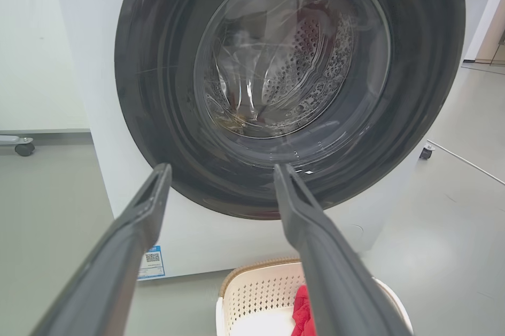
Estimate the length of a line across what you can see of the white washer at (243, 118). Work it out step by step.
Physical span: about 56.6 cm
Edges: (88, 118), (434, 118)
Span in pixels = 434 - 88 = 346 px
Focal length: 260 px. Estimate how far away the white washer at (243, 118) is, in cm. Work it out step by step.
Depth = focal length * physical span / span in pixels = 260 * 56.6 / 346 = 42.5 cm
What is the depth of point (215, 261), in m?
0.619
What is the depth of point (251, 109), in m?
0.452
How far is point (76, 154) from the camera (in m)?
1.103
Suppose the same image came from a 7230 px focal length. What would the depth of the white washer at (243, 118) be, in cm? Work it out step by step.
Depth = focal length * physical span / span in pixels = 7230 * 56.6 / 346 = 1182.7 cm
